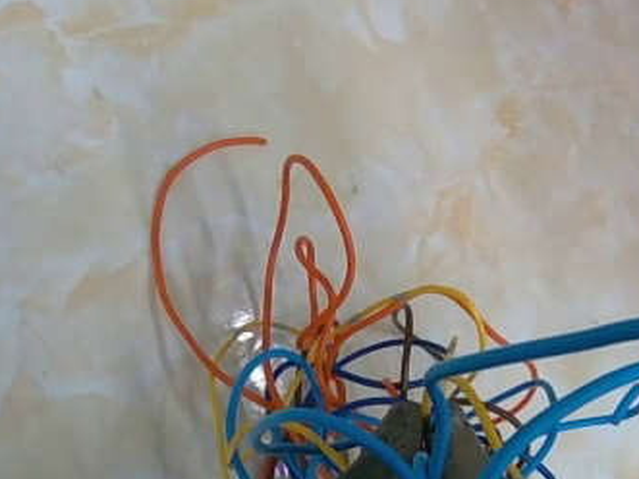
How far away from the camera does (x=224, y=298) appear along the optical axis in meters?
0.212

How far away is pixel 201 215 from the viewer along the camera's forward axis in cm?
21.4

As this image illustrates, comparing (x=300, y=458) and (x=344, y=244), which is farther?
(x=344, y=244)

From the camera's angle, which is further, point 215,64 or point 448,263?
point 448,263

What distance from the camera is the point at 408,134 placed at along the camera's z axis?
0.825ft

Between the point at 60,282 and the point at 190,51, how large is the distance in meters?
0.075

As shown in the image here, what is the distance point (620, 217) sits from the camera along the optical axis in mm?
290

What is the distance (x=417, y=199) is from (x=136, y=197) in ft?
0.292

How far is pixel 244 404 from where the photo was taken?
206mm

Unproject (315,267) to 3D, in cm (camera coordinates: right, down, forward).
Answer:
(-0.1, 0.9, 22.6)

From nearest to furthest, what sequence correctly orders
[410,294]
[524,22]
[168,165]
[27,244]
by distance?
[27,244], [168,165], [410,294], [524,22]

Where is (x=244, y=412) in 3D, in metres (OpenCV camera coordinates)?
(-0.020, 0.047, 0.206)

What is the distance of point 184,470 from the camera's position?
0.196 metres

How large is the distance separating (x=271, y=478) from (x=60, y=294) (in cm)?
7.1

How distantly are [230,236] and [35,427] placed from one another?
0.230 ft

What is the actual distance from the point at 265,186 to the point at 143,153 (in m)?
0.034

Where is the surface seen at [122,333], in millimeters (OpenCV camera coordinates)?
(-49, 24, 198)

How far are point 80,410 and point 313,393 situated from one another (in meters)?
0.062

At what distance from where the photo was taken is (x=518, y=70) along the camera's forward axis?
0.280 m

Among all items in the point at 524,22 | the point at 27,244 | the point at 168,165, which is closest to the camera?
the point at 27,244

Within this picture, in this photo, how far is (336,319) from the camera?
0.225 metres

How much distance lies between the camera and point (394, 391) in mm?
227

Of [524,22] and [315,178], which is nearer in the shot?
[315,178]
